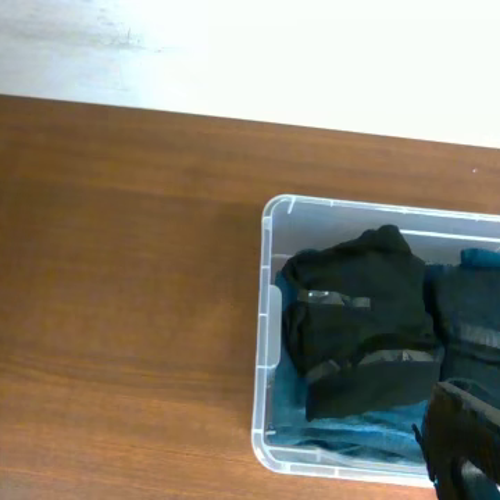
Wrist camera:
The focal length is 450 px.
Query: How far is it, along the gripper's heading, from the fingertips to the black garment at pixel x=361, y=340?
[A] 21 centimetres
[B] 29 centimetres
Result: B
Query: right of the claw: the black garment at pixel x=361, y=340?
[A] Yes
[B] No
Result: A
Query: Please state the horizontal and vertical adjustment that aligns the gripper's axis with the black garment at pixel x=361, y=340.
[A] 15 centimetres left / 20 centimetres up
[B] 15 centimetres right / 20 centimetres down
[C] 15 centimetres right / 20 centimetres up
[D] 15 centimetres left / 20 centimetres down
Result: B
